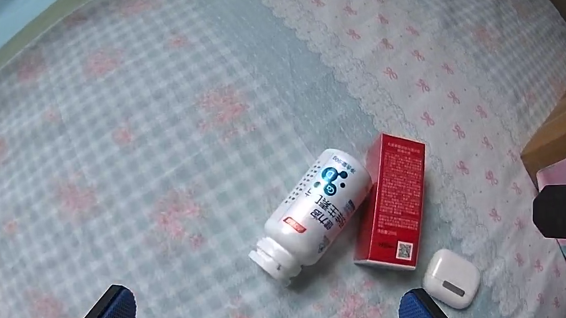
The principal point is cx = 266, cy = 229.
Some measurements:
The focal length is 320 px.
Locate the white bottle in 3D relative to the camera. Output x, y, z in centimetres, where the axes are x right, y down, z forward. (2.9, 1.1, 22.0)
